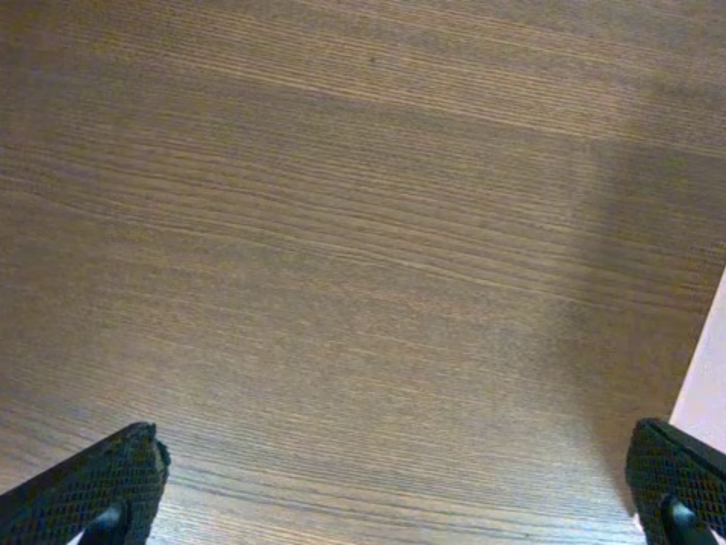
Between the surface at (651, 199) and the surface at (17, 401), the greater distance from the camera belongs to the surface at (17, 401).
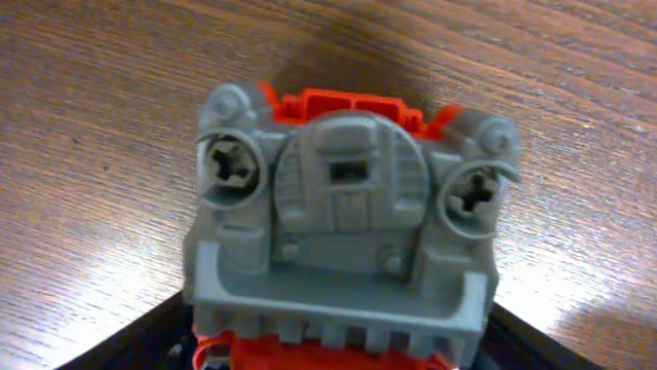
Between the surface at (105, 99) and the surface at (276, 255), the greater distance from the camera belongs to the surface at (105, 99).
